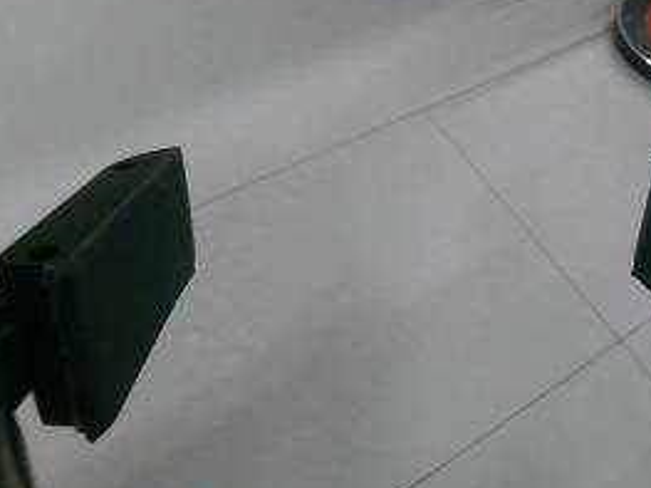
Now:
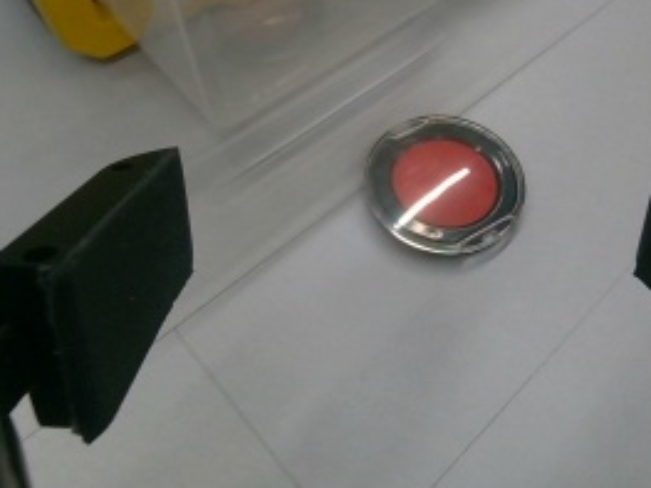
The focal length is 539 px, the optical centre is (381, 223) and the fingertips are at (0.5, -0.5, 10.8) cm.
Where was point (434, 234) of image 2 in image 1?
out of view
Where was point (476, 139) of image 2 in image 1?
out of view
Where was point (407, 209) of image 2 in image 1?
out of view
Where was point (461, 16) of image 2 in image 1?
out of view
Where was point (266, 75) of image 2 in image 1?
out of view
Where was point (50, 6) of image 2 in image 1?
out of view
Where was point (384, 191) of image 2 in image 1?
[637, 30]
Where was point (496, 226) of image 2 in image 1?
out of view
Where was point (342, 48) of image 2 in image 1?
out of view
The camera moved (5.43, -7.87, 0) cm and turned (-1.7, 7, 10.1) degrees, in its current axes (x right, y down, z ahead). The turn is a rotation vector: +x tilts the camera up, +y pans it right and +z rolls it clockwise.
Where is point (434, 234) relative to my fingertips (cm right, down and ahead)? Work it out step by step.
Match in image 1: out of view, so can't triangulate
Estimated depth: about 19.6 cm
Right of the camera = (x - centre x) * depth / focal length = (434 - 381) * 19.6 / 539 = 1.9 cm
Down from the camera = (y - centre y) * depth / focal length = (234 - 223) * 19.6 / 539 = 0.4 cm
Offset = (right, down, depth) - fingertips = (1.9, 0.4, 19.6) - (0.5, -0.5, 10.8) = (1.4, 0.9, 8.8) cm
Would the fingertips close on that exact spot? no
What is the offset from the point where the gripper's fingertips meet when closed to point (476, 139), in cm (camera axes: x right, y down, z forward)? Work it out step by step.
Match in image 1: out of view, so can't triangulate
Estimated depth: about 21.8 cm
Right of the camera = (x - centre x) * depth / focal length = (476 - 381) * 21.8 / 539 = 3.8 cm
Down from the camera = (y - centre y) * depth / focal length = (139 - 223) * 21.8 / 539 = -3.4 cm
Offset = (right, down, depth) - fingertips = (3.8, -3.4, 21.8) - (0.5, -0.5, 10.8) = (3.3, -2.9, 11.0) cm
Would the fingertips close on that exact spot? no
